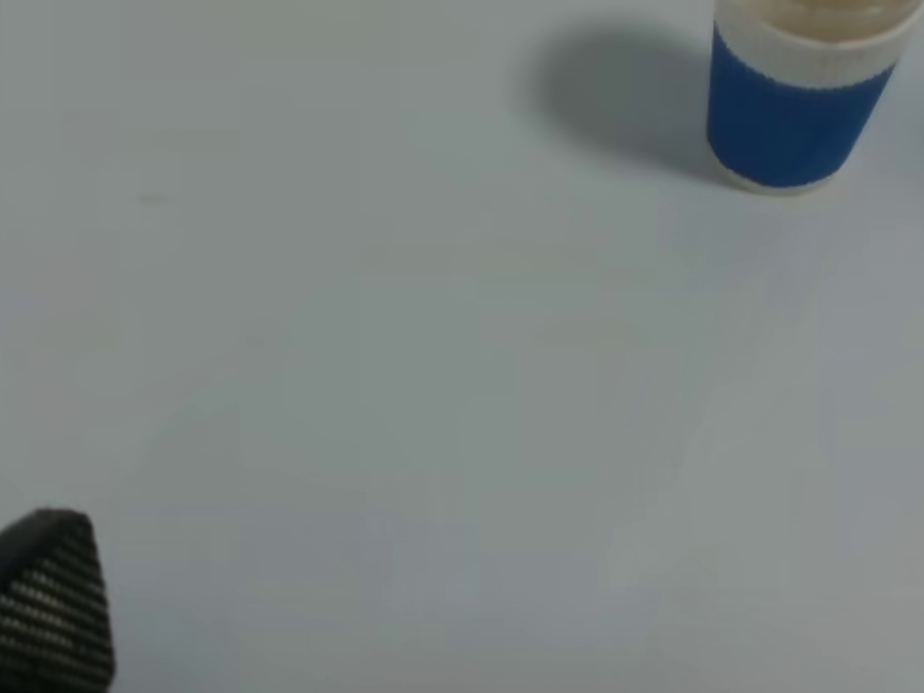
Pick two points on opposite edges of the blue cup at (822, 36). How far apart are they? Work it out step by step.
True span ≈ 6.1 cm
Opposite edges: (715, 30), (907, 41)
Span in the image = √((907 - 715)² + (41 - 30)²) = 192 px
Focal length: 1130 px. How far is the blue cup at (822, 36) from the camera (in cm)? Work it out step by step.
Depth = focal length × true span / span in the image = 1130 × 6.1 / 192 = 35.9 cm
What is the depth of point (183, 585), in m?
0.34
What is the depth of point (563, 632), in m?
0.33
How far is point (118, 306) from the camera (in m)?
0.41
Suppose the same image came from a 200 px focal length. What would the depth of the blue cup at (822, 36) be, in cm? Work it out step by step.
Depth = focal length × true span / span in the image = 200 × 6.1 / 192 = 6.4 cm
